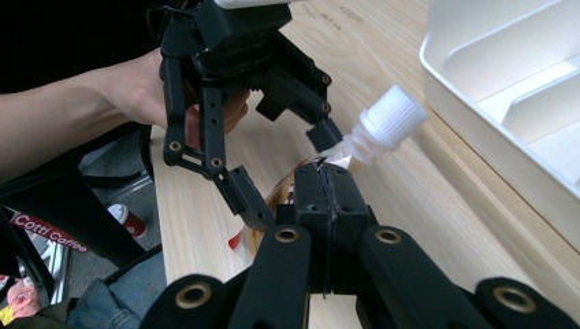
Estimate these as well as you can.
1. how far away is pixel (x=73, y=121) from the camera in this shot
24.5 cm.
2. What is the depth value of pixel (x=200, y=29)?
15.4 cm.
3. Say the depth of pixel (x=363, y=17).
35.1 cm.
4. Tell me if pixel (x=508, y=196) is beyond 8 cm from the camera.
Yes.
5. Out of pixel (x=67, y=218) and pixel (x=464, y=156), which one is the farther away?
Pixel (x=67, y=218).
6. please estimate depth for pixel (x=82, y=276)
118.7 cm.
7. I'd like to know the distance between pixel (x=508, y=196) and pixel (x=464, y=156).
3.9 cm.
